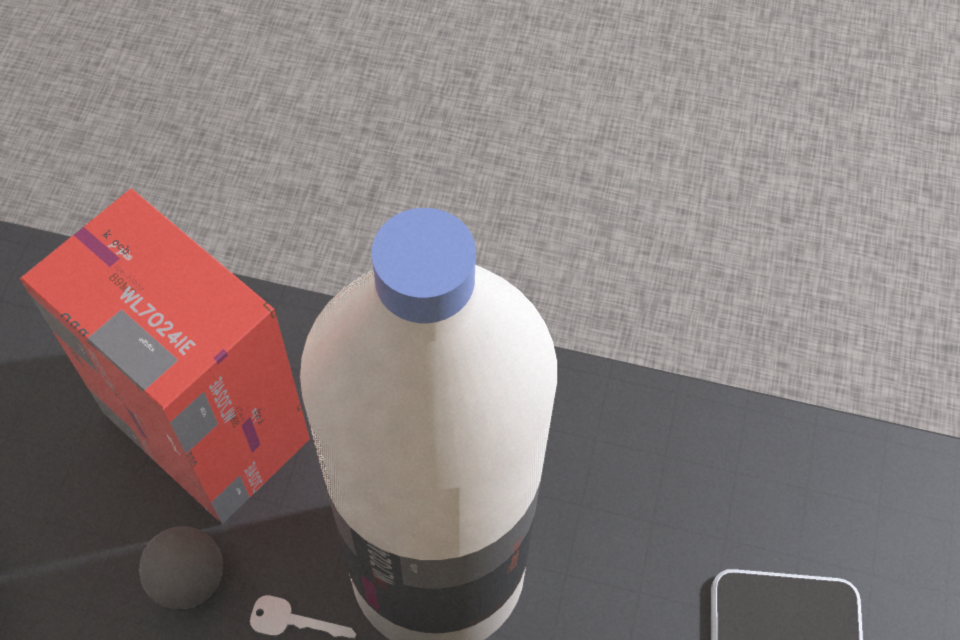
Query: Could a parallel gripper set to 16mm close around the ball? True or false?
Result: False
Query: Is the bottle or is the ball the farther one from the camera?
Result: ball
